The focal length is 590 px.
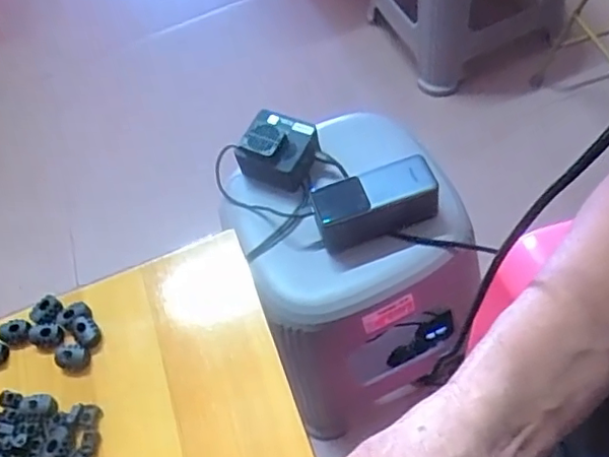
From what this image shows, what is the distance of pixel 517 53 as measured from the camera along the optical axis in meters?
1.130

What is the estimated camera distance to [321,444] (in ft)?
2.738

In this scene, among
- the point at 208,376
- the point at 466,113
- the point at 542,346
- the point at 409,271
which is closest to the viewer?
the point at 542,346

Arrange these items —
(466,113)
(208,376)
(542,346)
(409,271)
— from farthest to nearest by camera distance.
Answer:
(466,113) → (409,271) → (208,376) → (542,346)

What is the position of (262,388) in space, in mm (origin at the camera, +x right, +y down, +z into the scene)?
(-27, 102, 379)

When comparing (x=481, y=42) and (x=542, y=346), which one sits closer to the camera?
(x=542, y=346)

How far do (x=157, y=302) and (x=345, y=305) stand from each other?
25.4cm

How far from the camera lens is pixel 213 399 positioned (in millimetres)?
384

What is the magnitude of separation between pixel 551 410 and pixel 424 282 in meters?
0.357

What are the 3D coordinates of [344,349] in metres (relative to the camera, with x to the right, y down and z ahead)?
(0.045, 0.135, 0.664)

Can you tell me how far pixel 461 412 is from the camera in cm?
25.7

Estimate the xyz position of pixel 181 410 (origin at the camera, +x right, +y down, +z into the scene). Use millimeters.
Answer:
(-79, 117, 382)

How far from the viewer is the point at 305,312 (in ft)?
2.054

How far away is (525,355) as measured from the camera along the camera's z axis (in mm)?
278

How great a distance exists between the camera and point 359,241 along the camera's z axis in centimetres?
63.9

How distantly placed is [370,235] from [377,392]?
10.15 inches

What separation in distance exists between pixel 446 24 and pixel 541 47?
23.1 centimetres

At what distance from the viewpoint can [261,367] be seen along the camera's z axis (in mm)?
384

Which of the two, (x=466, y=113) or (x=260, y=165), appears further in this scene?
(x=466, y=113)

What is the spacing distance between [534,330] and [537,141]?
89.5 centimetres

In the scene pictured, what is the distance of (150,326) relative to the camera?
406 millimetres

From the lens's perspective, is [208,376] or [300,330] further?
[300,330]

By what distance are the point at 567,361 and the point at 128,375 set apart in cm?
26.7
